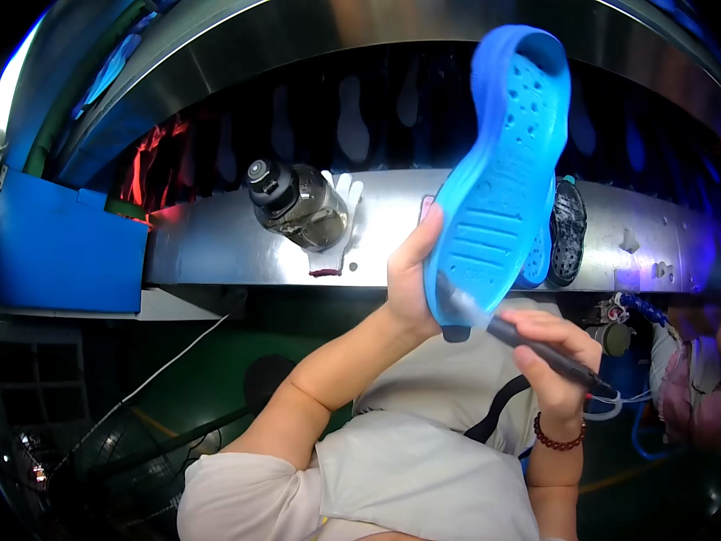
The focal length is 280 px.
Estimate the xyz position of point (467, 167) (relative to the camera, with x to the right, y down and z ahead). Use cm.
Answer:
(7.4, -7.3, 17.5)

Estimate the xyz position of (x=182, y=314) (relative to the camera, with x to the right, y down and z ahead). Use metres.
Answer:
(-0.640, 0.148, 0.840)

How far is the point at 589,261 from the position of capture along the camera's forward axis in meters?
0.407

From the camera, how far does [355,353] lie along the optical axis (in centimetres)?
25.4

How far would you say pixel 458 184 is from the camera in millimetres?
177

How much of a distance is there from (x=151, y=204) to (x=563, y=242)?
1.239 meters

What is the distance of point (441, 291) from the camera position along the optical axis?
195mm

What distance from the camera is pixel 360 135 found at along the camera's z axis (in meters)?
0.583

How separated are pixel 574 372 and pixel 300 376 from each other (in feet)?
0.902

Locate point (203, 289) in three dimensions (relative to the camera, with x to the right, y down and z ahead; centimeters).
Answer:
(-60.4, 6.6, 94.2)

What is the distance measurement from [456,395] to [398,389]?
0.271ft

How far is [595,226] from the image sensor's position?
1.445ft

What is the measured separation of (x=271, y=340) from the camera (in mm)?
1568

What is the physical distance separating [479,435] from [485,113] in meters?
0.363

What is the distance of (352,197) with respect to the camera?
547mm

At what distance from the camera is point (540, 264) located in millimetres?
412
